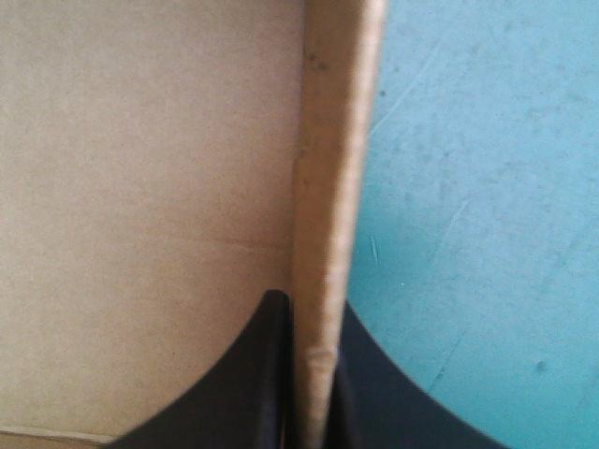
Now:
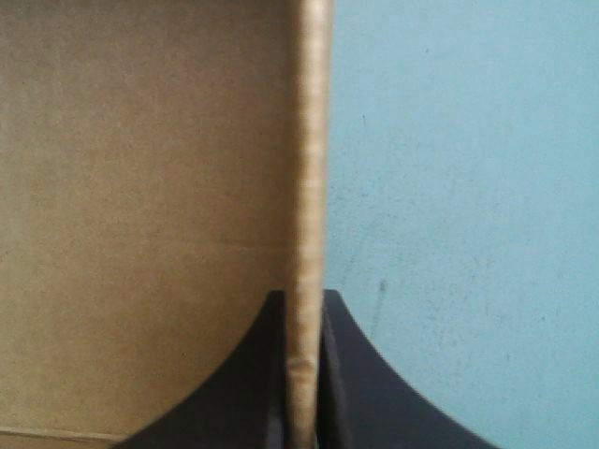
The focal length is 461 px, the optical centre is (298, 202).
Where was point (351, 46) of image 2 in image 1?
out of view
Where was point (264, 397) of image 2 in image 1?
on the gripper
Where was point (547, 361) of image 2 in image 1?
out of view
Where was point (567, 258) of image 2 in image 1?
out of view
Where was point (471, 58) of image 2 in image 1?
out of view
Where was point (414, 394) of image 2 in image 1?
on the gripper
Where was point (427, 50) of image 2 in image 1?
out of view
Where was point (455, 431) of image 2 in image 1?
on the gripper
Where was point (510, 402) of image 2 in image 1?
out of view
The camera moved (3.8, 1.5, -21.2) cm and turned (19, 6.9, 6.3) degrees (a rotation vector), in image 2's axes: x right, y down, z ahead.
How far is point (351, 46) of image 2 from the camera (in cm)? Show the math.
In image 1: out of view, so can't triangulate
Estimated depth ~ 41.3 cm
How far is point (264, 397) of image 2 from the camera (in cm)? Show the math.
In image 1: it moves with the camera, so can't triangulate
Estimated depth ~ 7.3 cm
